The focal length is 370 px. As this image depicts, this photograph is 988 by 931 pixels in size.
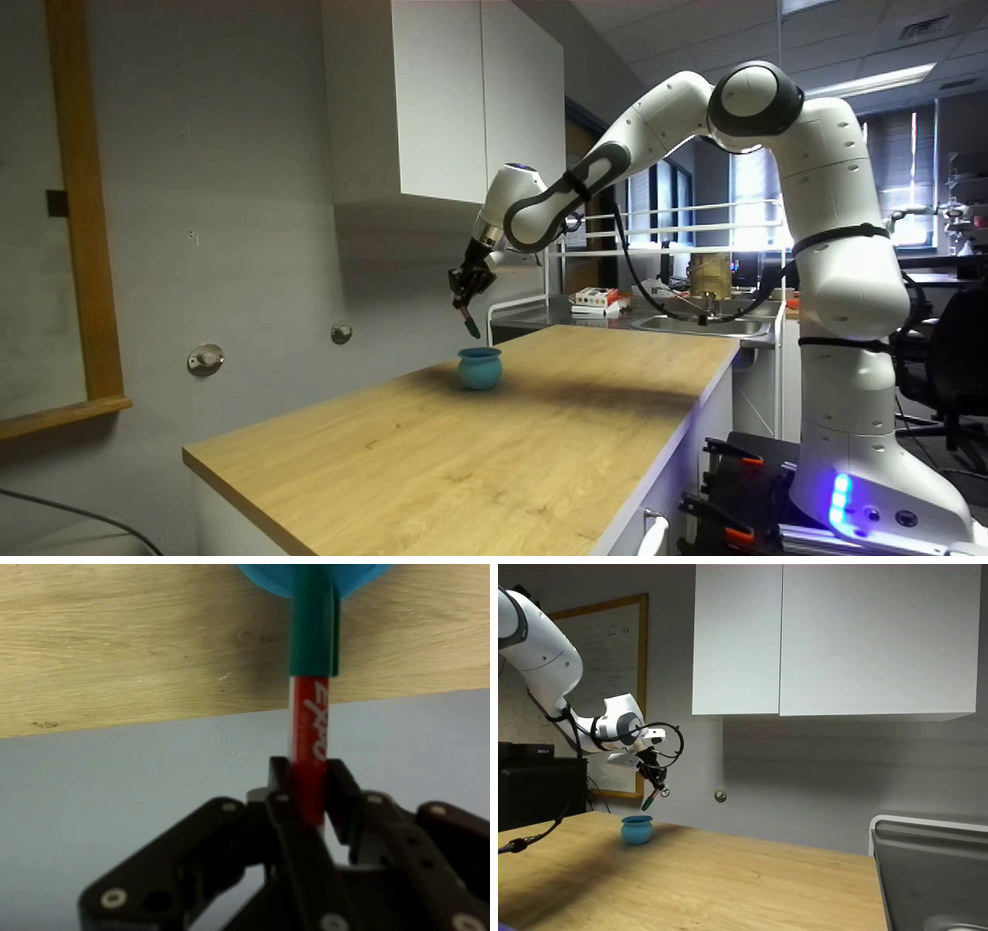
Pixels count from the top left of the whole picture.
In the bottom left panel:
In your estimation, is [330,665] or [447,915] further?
[330,665]

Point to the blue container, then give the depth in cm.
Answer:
[267, 579], 19.0 cm

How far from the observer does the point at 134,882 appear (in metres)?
0.086

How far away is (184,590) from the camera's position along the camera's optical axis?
274 mm

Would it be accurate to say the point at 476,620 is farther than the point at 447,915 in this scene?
Yes

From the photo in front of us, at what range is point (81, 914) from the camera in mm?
75

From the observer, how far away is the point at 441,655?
1.134ft

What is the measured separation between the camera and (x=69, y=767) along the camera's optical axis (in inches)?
30.59

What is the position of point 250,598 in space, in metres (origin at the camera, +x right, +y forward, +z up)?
(0.003, 0.284, 0.113)

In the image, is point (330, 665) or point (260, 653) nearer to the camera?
point (330, 665)

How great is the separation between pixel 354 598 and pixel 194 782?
0.523 meters

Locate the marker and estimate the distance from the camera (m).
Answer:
[310,712], 0.154 m

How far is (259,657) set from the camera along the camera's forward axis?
0.328 meters

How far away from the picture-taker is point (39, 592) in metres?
0.266

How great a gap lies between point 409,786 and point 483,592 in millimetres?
470

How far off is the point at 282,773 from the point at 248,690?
0.722ft

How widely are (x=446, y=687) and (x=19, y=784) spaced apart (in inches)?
30.91

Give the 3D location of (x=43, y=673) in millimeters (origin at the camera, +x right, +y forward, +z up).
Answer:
(-177, 323, 65)

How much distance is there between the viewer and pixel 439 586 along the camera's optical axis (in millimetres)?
290
